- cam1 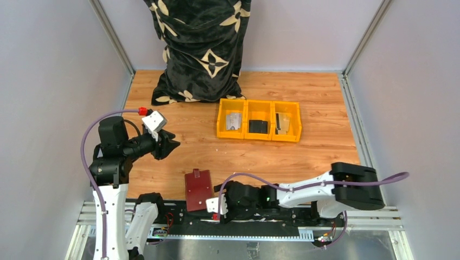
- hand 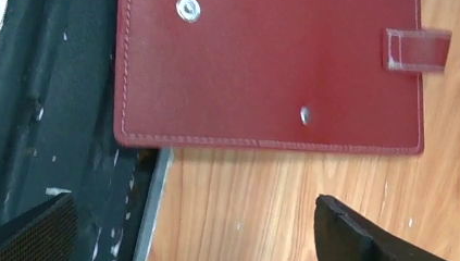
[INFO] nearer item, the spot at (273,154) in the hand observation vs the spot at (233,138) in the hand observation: spot at (233,138) in the hand observation
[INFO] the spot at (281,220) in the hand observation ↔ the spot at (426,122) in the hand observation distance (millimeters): 104
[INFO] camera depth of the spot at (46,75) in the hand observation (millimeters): 170
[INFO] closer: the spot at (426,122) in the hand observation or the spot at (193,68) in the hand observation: spot at (193,68) in the hand observation
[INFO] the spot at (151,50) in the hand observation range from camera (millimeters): 169
